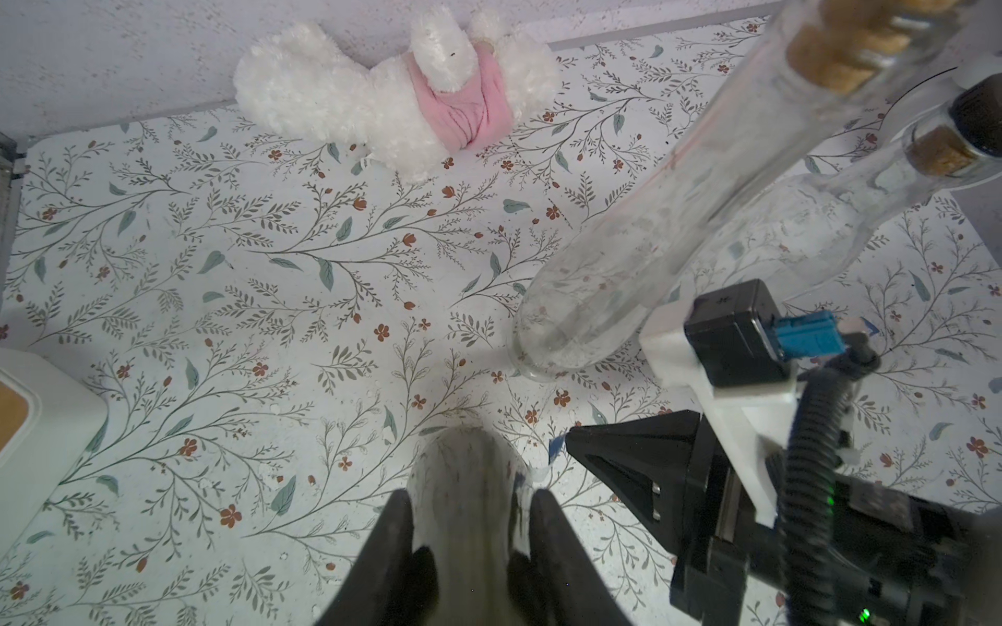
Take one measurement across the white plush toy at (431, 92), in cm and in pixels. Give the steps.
Actual span ≈ 29.8 cm
Edges: (247, 116), (559, 77)
Span in the image = √((559 - 247)² + (116 - 77)²) = 314 px
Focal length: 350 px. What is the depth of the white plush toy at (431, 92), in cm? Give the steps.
Distance from the camera = focal length · actual span / span in the image = 350 · 29.8 / 314 = 33.2 cm
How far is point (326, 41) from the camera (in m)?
0.393
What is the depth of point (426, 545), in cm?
8.4
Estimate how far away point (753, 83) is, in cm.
8.1
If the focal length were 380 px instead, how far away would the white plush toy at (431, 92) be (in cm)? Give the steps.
Distance from the camera = focal length · actual span / span in the image = 380 · 29.8 / 314 = 36.1 cm
